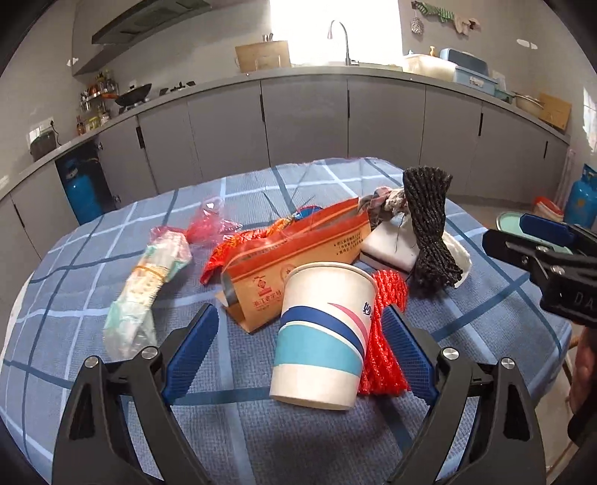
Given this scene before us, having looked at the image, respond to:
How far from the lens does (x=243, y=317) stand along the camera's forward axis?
18.5cm

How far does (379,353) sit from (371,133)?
3.832ft

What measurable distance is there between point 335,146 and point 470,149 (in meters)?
0.84

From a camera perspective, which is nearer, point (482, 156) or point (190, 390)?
point (190, 390)

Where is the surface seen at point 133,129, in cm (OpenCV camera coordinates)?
(-103.9, -72.6, 102.4)

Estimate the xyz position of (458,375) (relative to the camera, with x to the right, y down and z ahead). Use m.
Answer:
(0.053, 0.043, 0.053)

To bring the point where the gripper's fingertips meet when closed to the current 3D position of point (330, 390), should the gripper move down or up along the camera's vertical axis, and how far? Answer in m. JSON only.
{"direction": "down", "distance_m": 0.039}

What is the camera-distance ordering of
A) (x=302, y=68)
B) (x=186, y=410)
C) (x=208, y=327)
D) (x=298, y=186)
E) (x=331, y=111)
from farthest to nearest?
(x=331, y=111) → (x=302, y=68) → (x=298, y=186) → (x=186, y=410) → (x=208, y=327)

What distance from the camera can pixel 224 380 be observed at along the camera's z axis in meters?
0.14

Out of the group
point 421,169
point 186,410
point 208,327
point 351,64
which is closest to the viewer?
point 208,327

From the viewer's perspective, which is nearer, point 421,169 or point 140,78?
point 421,169

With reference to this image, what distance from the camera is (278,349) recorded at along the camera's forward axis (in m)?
0.13

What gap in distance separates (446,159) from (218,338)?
55.94 inches

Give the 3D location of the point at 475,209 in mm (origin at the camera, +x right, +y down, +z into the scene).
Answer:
(1193, -241, 1203)

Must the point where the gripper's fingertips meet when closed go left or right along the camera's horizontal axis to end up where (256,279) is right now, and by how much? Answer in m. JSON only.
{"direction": "left", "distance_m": 0.033}

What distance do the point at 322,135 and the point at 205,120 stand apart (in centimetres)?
63.9

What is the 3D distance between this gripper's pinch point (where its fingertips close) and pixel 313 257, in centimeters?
7.8

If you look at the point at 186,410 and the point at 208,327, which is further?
the point at 186,410

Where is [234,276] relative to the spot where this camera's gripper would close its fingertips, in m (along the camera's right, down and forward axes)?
(-0.047, -0.012, 0.033)

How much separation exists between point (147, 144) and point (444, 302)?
1.58 meters

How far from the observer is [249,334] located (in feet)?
0.58

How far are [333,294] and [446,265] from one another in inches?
4.64

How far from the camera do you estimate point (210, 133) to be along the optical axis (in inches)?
42.87

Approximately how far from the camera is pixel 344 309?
13.0 centimetres

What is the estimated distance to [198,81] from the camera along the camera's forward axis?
1298 millimetres

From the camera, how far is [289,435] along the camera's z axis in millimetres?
112

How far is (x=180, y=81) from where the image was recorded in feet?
4.20
